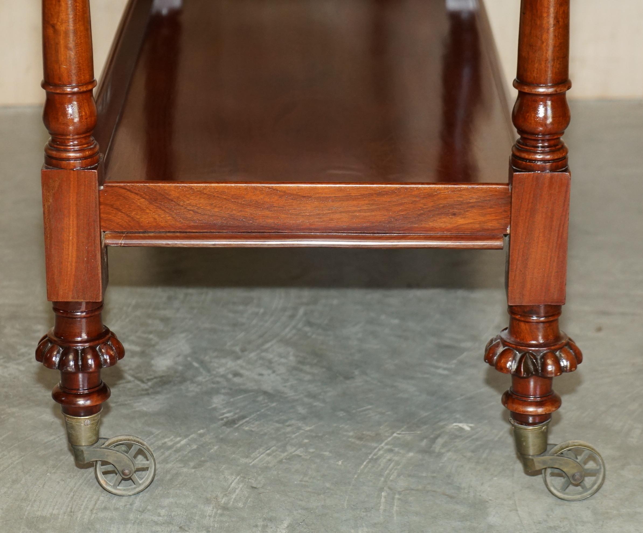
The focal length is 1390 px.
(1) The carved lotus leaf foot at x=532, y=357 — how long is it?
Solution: 0.3ft
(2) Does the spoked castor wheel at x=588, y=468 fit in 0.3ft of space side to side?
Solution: yes
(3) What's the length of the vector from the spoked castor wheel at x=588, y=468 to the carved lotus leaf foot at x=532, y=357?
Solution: 0.5ft
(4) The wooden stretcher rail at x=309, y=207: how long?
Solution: 1.3ft
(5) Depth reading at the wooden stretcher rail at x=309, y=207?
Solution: 4.3ft
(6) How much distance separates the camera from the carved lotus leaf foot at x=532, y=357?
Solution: 4.4ft
